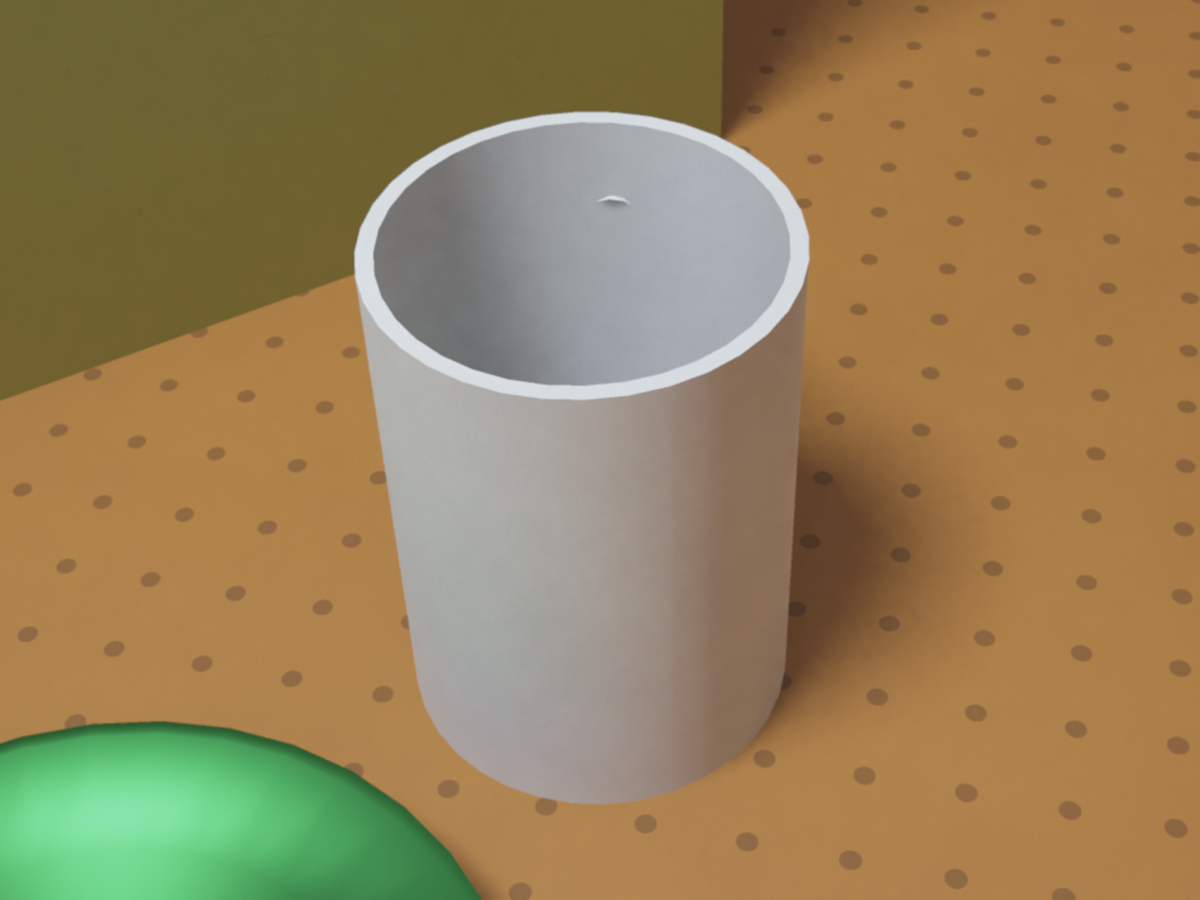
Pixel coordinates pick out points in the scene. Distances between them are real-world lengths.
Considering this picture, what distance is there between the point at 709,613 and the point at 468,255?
0.079 m

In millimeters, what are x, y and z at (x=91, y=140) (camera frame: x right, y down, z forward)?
(-110, -67, 421)

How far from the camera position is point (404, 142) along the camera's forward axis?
0.463 m

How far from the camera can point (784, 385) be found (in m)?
0.317

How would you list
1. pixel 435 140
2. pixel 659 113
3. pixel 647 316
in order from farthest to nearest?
1. pixel 659 113
2. pixel 435 140
3. pixel 647 316

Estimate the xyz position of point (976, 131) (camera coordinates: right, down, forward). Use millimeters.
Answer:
(100, -85, 516)

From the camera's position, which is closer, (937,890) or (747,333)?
(747,333)

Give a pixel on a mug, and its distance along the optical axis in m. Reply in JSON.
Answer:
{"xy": [593, 501], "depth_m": 0.309}

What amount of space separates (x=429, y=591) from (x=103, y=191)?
14.3 cm

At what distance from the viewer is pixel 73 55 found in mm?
406

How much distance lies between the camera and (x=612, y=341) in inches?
14.96

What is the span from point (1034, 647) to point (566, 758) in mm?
101

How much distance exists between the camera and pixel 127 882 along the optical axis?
0.349 meters

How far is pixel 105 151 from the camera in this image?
0.424 meters

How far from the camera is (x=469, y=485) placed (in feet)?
1.028

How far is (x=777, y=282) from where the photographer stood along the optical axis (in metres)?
0.336

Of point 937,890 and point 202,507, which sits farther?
point 202,507

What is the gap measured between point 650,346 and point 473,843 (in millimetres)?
101
